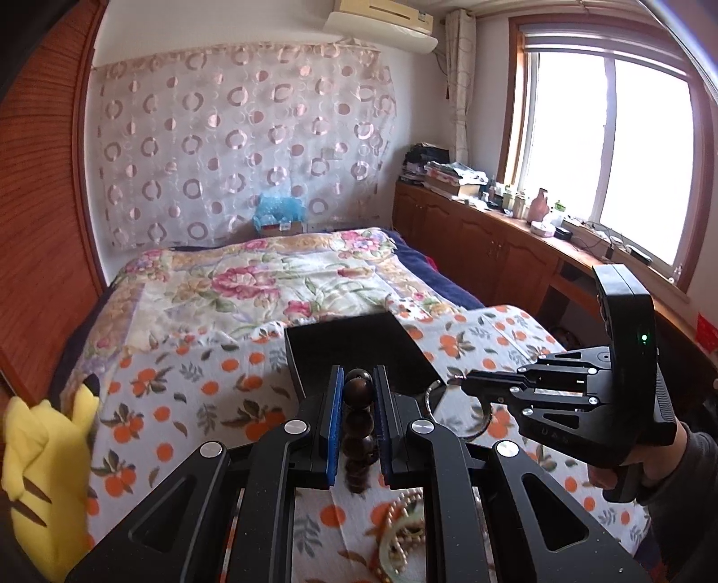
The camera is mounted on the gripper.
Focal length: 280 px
Please determine whether pixel (482,189) is closer to the camera than pixel (356,200). Write 1 for yes and 0 for no.
=> 1
Please determine whether pixel (229,399) is closer to the camera than pixel (267,357). Write 1 for yes and 0 for no.
=> 1
Please determine whether pixel (348,278) is closer to the camera than pixel (216,181). Write 1 for yes and 0 for no.
=> 1
